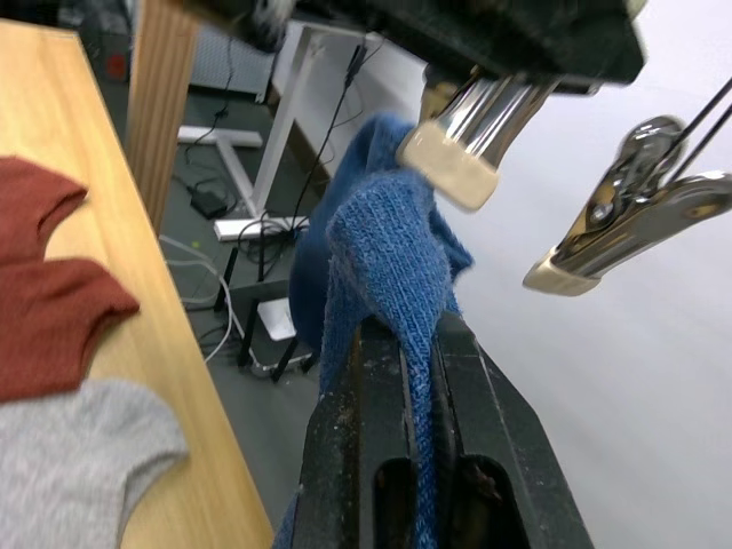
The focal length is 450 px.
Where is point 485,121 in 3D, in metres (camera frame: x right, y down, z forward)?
(0.029, -0.037, 0.107)

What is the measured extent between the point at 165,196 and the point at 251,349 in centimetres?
52.2

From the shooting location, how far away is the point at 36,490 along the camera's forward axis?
19.3cm

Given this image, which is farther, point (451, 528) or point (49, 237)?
point (49, 237)

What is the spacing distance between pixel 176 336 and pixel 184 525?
0.109 meters

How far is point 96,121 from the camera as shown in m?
0.382

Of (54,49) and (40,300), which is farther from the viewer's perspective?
(54,49)

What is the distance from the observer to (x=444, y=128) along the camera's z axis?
4.30 inches

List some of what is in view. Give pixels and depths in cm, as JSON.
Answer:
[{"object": "cream-tipped clip", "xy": [458, 154], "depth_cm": 11.1}]

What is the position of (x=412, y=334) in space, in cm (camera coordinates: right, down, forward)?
(0.8, 1.1, 7.5)

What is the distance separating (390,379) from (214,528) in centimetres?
19.7

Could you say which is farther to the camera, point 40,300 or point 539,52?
point 40,300

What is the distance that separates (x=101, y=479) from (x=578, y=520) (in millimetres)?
222

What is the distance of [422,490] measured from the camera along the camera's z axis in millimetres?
66

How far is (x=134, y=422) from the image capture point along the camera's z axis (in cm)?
22.5

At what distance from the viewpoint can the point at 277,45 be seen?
0.306ft

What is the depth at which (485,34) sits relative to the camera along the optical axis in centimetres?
9.0

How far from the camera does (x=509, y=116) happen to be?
10.7cm
